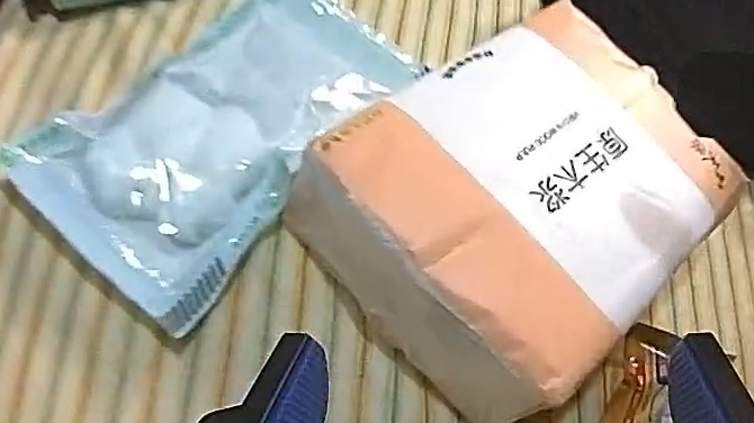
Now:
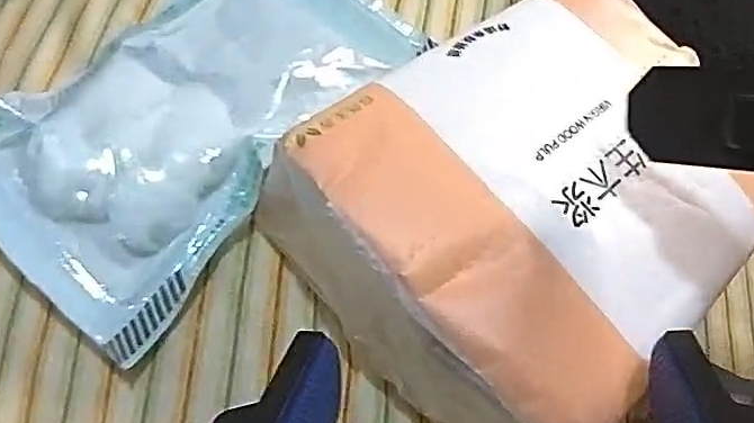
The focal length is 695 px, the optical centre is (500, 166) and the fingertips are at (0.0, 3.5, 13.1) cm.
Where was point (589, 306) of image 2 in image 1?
[563, 276]
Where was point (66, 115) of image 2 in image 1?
[119, 130]
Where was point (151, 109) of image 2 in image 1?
[191, 126]
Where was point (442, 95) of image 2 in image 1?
[439, 109]
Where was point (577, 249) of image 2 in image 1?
[553, 230]
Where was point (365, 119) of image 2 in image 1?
[375, 129]
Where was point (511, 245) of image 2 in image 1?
[498, 228]
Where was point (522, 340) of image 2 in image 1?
[508, 302]
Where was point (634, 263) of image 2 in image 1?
[601, 242]
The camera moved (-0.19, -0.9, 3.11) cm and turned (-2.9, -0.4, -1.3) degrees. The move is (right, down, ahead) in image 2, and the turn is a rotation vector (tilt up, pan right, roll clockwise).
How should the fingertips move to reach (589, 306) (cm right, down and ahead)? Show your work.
Same point in image 1: (563, 276)
Lens distortion: small
Without the rotation = (563, 276) rotated by (2.9, 0.4, 1.3) degrees = (565, 242)
Disparity in y = 242 - 306 = -64 px
Pixels from centre = 242 - 166 = 76 px
Depth = (focal length * move down - pixels from centre * move ahead) / disparity = (695 * (-0.9) - 76 * 3.11) / (-64) = (-625.5 - 236.36) / (-64) = -861.86 / (-64) = 13.5 cm
Right of the camera = (x - centre x) * depth / focal length = (589 - 500) * 13.5 / 695 = 1.7 cm
Down from the camera = (y - centre y) * depth / focal length = (306 - 166) * 13.5 / 695 = 2.7 cm
From the fingertips = (right, down, depth) - fingertips = (1.7, 2.7, 13.5) - (0.0, 3.5, 13.1) = (1.7, -0.8, 0.4) cm
Would closing now pinch that exact spot? maybe
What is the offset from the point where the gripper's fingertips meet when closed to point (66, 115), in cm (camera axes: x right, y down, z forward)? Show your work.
Same point in image 1: (119, 130)
Lens distortion: too large to triangulate
Depth ~ 14.0 cm
Right of the camera ~ -10.2 cm
Down from the camera ~ -1.2 cm
From the fingertips = (right, down, depth) - fingertips = (-10.2, -1.2, 14.0) - (0.0, 3.5, 13.1) = (-10.2, -4.7, 0.9) cm
Would closing now pinch that exact spot? no
